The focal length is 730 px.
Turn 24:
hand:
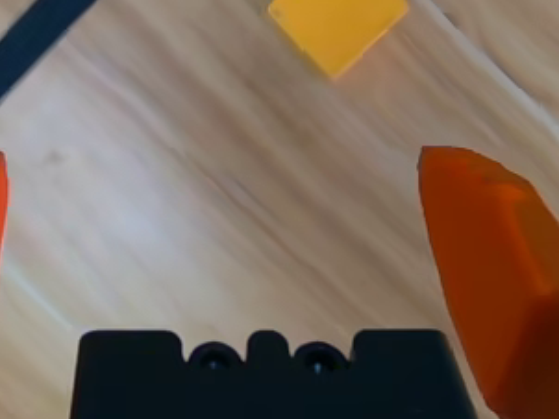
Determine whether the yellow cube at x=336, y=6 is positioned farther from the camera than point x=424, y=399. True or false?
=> true
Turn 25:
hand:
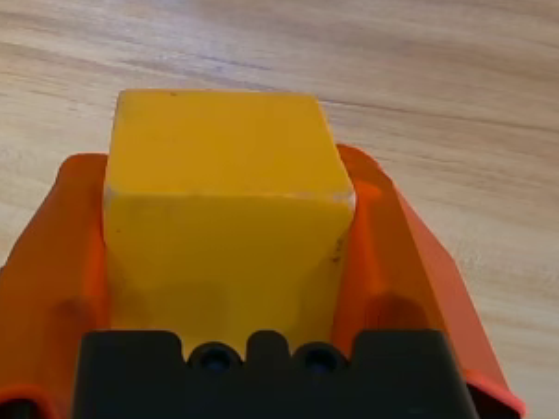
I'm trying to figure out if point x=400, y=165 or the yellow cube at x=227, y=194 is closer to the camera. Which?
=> yellow cube at x=227, y=194
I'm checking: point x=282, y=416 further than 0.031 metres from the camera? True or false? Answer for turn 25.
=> true
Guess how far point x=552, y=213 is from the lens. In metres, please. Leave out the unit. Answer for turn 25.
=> 0.272
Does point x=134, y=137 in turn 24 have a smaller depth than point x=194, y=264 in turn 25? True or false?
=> false
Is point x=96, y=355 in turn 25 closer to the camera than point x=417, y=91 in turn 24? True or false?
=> true
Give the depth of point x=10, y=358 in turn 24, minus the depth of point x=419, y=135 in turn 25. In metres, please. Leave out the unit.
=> 0.083
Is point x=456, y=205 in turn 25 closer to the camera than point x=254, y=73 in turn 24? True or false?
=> true
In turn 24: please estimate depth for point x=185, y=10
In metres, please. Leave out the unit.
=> 0.307
